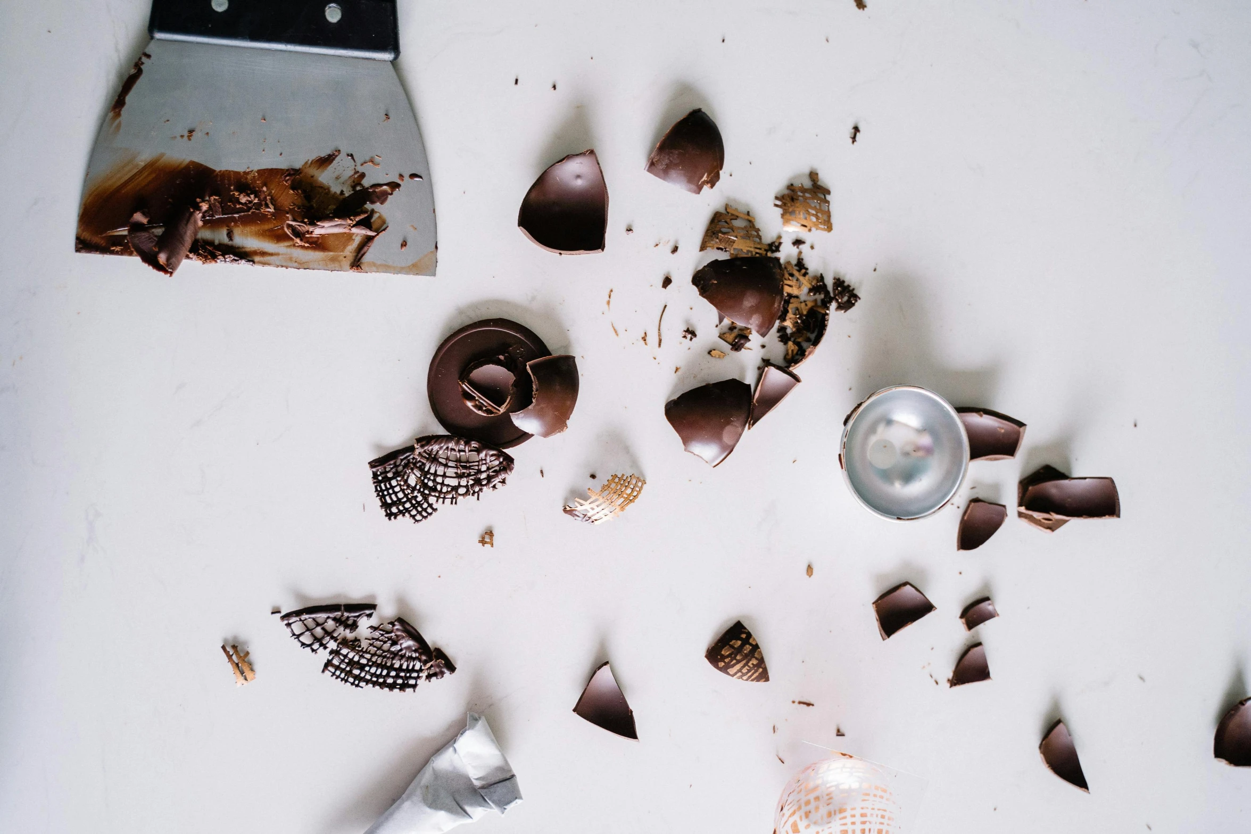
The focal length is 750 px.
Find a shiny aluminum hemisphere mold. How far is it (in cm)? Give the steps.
Location: (903, 453)
Opposite edges: (902, 520), (906, 385)
Size in pixels = sqrt((906 - 902)^2 + (520 - 385)^2) = 135 px
Physical size: about 4.1 cm
Depth = focal length * physical size / size in pixels = 750 * 4.1 / 135 = 22.8 cm
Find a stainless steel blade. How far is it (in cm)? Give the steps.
Location: (263, 153)
Opposite edges: (98, 135), (428, 175)
Size in pixels = sqrt((428 - 98)^2 + (175 - 135)^2) = 332 px
Physical size: about 9.8 cm
Depth = focal length * physical size / size in pixels = 750 * 9.8 / 332 = 22.1 cm
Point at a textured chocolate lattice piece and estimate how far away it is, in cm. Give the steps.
Location: (437, 474)
Opposite edges: (374, 489), (511, 458)
Size in pixels = sqrt((511 - 374)^2 + (489 - 458)^2) = 140 px
Physical size: about 4.2 cm
Depth = focal length * physical size / size in pixels = 750 * 4.2 / 140 = 22.5 cm
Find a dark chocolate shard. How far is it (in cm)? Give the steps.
Location: (567, 206)
Opposite edges: (552, 250), (588, 150)
Size in pixels = sqrt((588 - 552)^2 + (250 - 150)^2) = 106 px
Physical size: about 3.2 cm
Depth = focal length * physical size / size in pixels = 750 * 3.2 / 106 = 22.6 cm
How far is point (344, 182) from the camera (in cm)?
22.1
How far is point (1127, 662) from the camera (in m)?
0.245
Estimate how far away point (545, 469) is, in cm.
23.2
